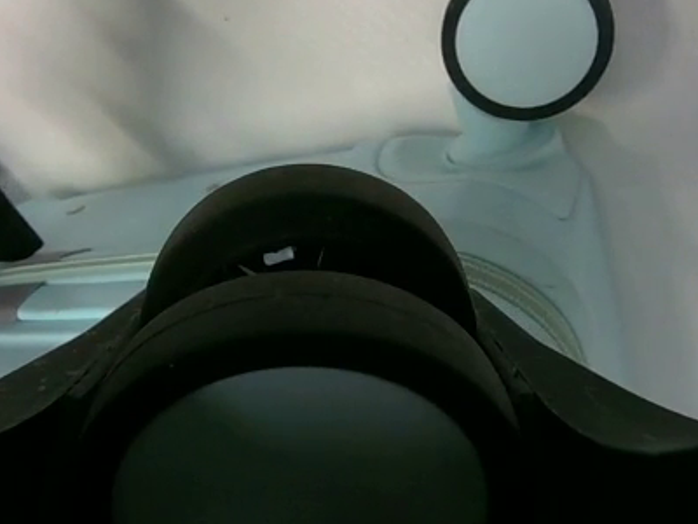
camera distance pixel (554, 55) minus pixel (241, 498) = 5.2 inches
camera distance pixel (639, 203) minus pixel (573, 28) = 3.0 inches
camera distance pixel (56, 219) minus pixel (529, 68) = 5.1 inches
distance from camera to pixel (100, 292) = 9.3 inches
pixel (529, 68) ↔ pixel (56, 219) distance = 9.8 inches
